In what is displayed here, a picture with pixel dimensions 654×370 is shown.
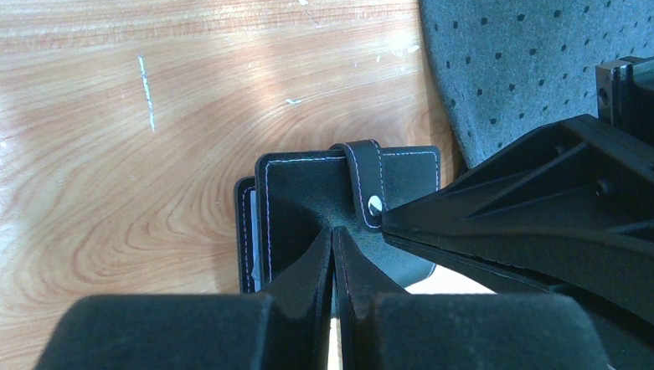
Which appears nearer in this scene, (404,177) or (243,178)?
(243,178)

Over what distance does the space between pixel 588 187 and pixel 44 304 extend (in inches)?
6.90

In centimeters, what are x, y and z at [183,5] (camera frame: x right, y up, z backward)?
(-4.7, 6.0, -12.0)

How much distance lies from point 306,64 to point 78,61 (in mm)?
80

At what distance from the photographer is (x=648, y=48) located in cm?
27.8

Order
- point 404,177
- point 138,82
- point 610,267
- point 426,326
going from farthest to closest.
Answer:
point 404,177, point 138,82, point 610,267, point 426,326

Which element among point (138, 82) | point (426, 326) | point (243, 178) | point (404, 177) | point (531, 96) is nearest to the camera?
point (426, 326)

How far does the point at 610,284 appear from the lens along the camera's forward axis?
83 millimetres

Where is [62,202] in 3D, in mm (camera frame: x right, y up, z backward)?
(-80, -5, -110)

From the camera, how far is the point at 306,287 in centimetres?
8.4

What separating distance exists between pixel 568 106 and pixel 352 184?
0.650 feet

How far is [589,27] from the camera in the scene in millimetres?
219

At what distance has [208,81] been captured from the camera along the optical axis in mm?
130

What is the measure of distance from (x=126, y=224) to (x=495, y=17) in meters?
0.216

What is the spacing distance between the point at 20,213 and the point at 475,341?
0.125 m

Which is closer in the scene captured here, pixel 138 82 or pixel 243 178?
pixel 138 82

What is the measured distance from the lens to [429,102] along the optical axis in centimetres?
20.4

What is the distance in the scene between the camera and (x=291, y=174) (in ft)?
0.452

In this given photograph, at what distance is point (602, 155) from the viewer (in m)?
0.106

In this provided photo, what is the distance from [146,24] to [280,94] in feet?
0.171

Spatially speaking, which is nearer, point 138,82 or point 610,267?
point 610,267

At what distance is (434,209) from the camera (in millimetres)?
141

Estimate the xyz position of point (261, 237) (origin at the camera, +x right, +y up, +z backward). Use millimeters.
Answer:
(-24, -19, -135)
